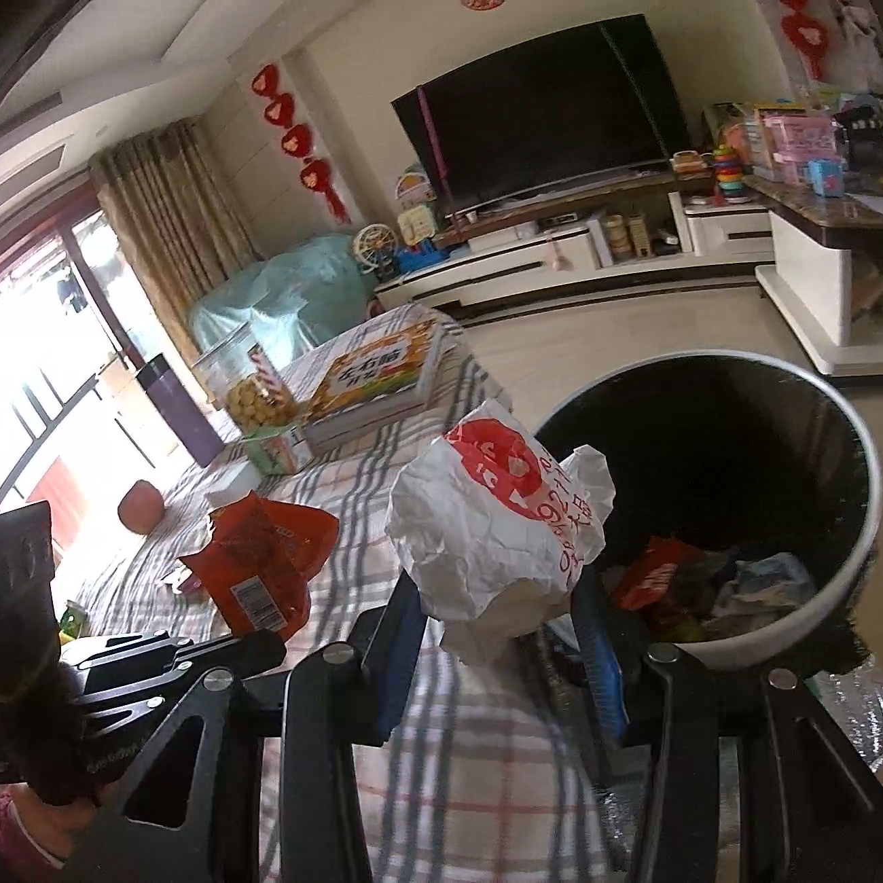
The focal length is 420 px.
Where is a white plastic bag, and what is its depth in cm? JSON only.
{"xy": [492, 528], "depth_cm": 9.7}
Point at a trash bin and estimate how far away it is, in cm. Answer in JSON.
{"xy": [723, 449], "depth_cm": 25.6}
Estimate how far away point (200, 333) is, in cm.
185.9
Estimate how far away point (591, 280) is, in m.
1.572
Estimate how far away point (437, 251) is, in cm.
178.0
